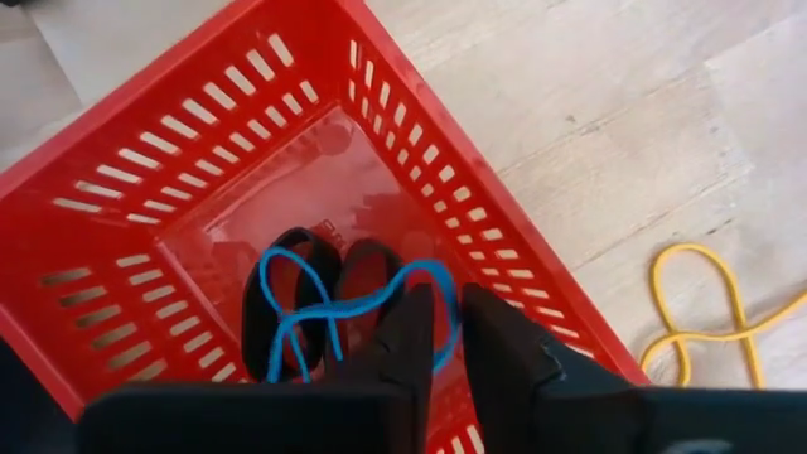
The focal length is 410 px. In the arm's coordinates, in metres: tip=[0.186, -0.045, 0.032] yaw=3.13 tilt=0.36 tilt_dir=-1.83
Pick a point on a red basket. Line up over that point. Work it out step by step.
Red basket: at (150, 189)
Spot straight below the gripper: (423, 280)
Error right in the image: about -0.087 m
Error up in the image: about 0.032 m
Image right, in the arm's axes = (cos(yaw), sin(yaw)) = (cos(3.13), sin(3.13)) = (-1.000, 0.012)
Image up, in the arm's axes = (-sin(yaw), cos(yaw)) = (-0.012, -1.000)
Move = error right * image right + error up * image up = -0.087 * (-1.000, 0.012) + 0.032 * (-0.012, -1.000) = (0.087, -0.033) m
Target = tip + move = (0.186, -0.045) + (0.087, -0.033) = (0.273, -0.078) m
Distance to move = sqrt(0.087^2 + (-0.033)^2) = 0.093 m
Lined up already (within 0.02 m)? 0.093 >= 0.02, so no
